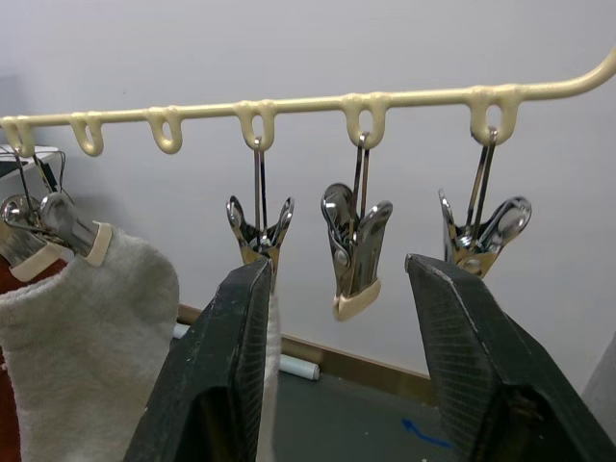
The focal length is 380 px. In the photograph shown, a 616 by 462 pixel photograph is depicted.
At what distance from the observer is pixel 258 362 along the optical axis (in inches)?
3.03

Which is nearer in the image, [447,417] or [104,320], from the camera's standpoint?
[447,417]

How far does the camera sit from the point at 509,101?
172 mm

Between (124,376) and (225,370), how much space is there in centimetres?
17.1

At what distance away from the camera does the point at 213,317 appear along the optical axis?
0.073 metres

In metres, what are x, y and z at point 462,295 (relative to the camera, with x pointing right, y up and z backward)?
(0.030, -0.013, -0.075)

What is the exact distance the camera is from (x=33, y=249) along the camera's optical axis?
17.5 cm

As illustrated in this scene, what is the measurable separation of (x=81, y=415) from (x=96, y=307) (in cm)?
6.0

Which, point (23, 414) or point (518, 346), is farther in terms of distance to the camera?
point (23, 414)

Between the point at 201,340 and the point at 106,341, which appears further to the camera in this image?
the point at 106,341

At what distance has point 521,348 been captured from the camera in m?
0.065

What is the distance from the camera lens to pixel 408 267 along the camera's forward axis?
0.108 meters

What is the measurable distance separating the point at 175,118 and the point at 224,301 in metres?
0.156

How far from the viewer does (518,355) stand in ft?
0.209

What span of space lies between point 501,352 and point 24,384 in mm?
212

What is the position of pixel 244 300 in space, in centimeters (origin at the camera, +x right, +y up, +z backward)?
(-1.3, -1.4, -7.6)

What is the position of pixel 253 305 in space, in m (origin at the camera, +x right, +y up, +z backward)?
(-0.011, -0.015, -0.077)

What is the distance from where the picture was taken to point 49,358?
0.602 ft

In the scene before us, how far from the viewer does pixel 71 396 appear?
0.633 feet

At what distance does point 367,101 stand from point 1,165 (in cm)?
87.0

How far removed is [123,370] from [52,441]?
4.6 cm
